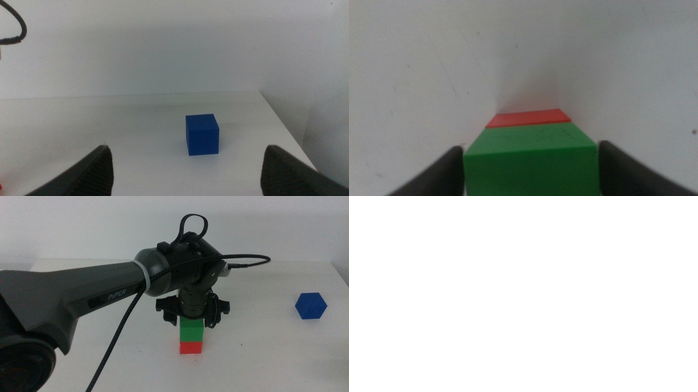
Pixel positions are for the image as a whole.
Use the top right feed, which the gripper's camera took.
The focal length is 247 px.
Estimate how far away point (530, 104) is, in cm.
18.9
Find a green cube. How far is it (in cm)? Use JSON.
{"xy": [531, 160], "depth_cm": 10.0}
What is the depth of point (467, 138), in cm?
19.2
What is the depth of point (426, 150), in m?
0.19
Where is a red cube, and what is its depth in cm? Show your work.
Location: (528, 117)
Opposite edges: (490, 121), (566, 115)
Apparent span = √((566 - 490)² + (121 - 115)²) = 76 px
True span ≈ 5.5 cm
Distance = focal length · true span / apparent span = 247 · 5.5 / 76 = 17.9 cm
